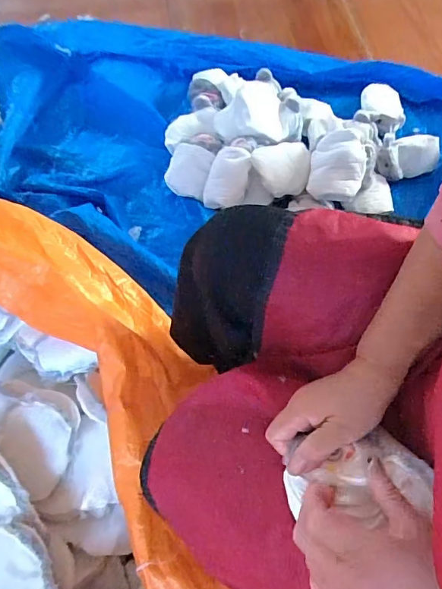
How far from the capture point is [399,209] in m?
1.038

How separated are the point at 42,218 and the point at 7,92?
656 mm

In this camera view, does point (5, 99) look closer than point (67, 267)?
No

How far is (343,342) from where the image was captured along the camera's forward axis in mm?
433

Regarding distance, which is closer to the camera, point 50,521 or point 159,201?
point 50,521

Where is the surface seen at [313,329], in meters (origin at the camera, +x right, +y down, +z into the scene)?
(0.095, 0.037, 0.437)

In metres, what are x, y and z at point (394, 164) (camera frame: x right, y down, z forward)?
(0.417, -0.309, 1.022)

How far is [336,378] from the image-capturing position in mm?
372

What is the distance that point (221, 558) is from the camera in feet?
1.397

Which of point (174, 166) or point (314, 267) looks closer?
point (314, 267)

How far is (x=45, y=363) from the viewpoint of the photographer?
0.658 metres

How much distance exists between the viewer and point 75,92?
1211 mm

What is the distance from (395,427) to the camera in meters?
0.389

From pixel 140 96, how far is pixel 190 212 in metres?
0.412

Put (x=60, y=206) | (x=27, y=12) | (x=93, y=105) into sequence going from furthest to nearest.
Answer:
(x=27, y=12)
(x=93, y=105)
(x=60, y=206)

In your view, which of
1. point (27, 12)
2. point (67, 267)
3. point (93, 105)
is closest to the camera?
point (67, 267)

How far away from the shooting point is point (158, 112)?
1.223 meters

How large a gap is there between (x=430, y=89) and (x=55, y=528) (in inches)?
50.47

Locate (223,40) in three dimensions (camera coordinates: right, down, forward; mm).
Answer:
(14, -697, 1256)

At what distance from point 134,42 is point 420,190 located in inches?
34.58

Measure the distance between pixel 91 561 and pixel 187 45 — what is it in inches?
49.51

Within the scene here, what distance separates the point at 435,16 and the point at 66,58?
1.093 m

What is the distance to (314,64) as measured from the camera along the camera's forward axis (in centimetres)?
122.4
